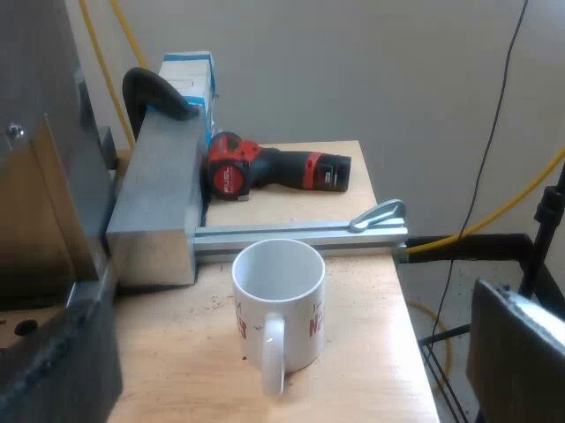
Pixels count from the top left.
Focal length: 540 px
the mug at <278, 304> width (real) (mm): 77
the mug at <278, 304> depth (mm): 431
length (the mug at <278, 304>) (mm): 138
